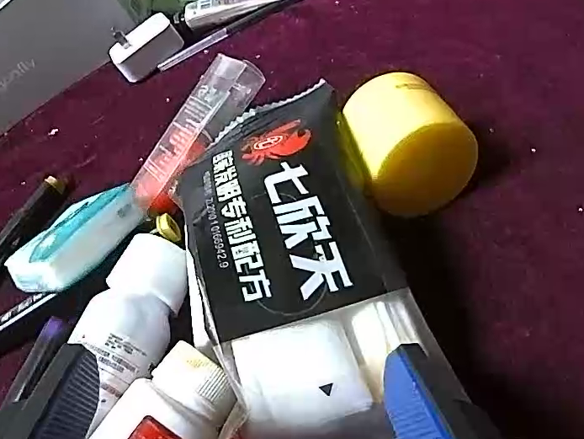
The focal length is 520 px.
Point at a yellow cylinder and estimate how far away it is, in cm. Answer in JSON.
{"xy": [412, 141], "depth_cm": 14.8}
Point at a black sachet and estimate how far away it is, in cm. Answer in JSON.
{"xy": [282, 226], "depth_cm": 14.0}
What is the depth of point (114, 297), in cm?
18.3
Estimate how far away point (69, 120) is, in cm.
38.6
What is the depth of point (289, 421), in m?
0.120
